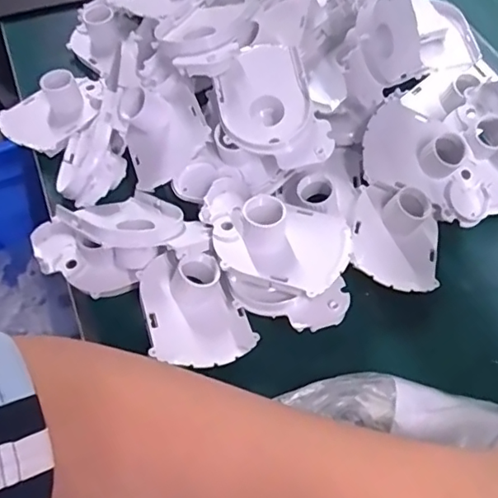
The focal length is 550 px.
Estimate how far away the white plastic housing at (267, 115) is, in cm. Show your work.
Opposite edges: (242, 48), (297, 168)
Actual size ≈ 9.1 cm
Size in pixels = sqrt((297 - 242)^2 + (168 - 48)^2) = 132 px
Depth = focal length * actual size / size in pixels = 550 * 9.1 / 132 = 37.9 cm
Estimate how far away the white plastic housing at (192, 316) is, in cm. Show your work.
Opposite edges: (149, 335), (259, 335)
Actual size ≈ 7.0 cm
Size in pixels = 259 - 149 = 110 px
Depth = focal length * actual size / size in pixels = 550 * 7.0 / 110 = 35.0 cm
